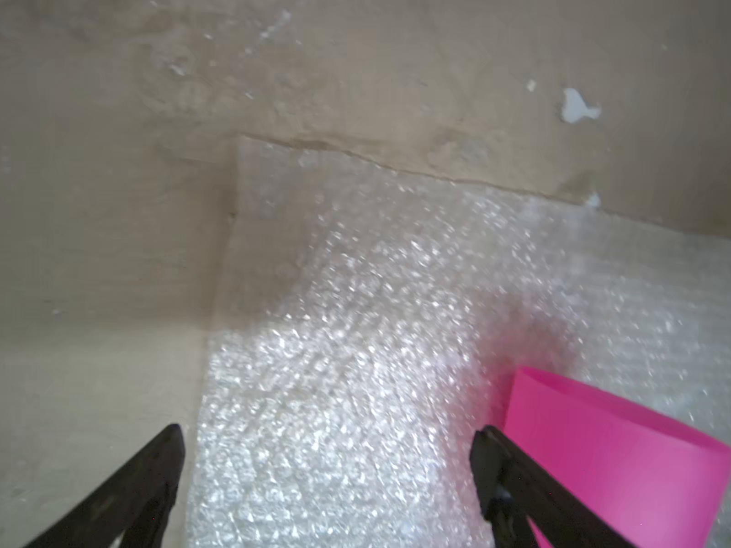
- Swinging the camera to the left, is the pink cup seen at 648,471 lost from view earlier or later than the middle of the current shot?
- Earlier.
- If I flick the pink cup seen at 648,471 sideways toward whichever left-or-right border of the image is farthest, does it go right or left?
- Left.
